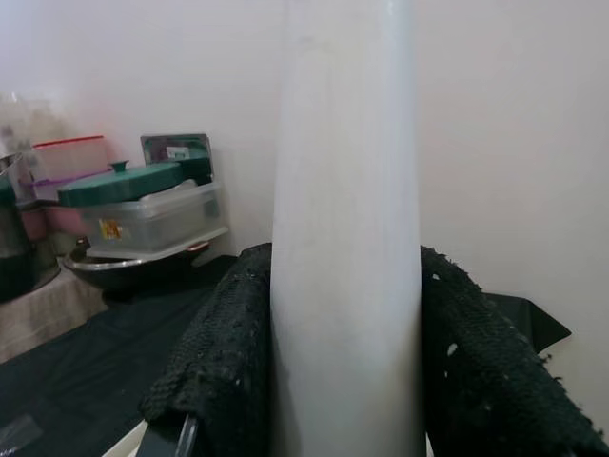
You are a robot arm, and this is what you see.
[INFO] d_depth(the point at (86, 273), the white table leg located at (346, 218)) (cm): 77.8
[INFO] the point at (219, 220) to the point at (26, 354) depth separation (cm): 25.9
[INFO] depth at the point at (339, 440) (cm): 6.5
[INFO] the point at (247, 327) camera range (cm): 6.3
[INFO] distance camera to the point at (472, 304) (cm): 6.6
